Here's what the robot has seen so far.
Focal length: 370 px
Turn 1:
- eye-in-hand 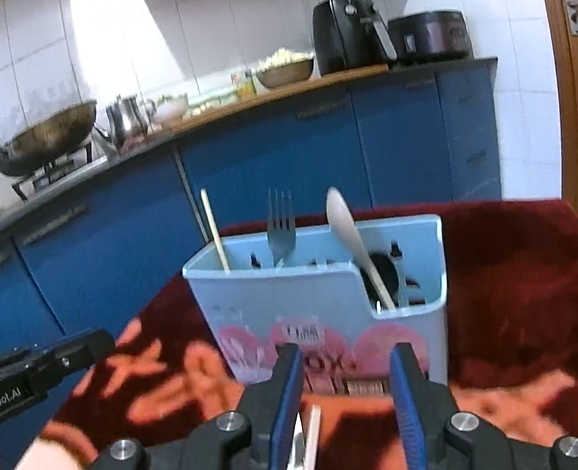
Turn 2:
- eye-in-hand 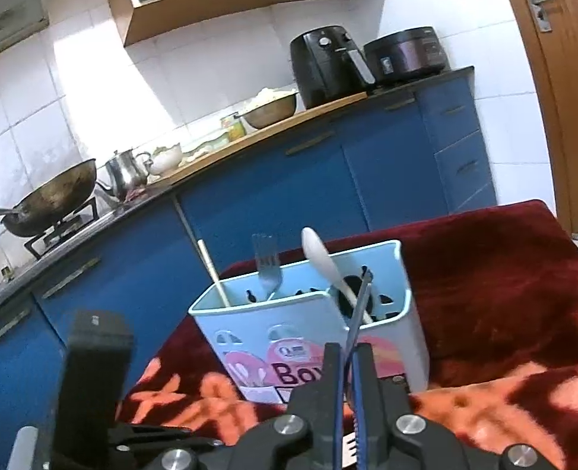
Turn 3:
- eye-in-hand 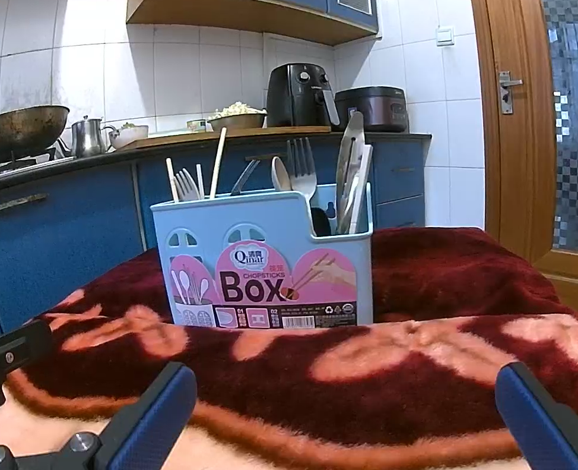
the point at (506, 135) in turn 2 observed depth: 126.7 centimeters
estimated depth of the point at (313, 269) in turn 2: 31.6 centimeters
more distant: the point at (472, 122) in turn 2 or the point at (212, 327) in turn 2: the point at (472, 122) in turn 2
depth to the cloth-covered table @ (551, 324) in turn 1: 23.5 centimeters
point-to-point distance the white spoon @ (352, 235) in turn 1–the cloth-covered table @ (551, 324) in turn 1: 18.4 centimeters
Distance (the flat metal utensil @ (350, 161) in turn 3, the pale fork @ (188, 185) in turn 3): 16.0 centimeters
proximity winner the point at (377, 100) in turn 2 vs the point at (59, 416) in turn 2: the point at (59, 416) in turn 2
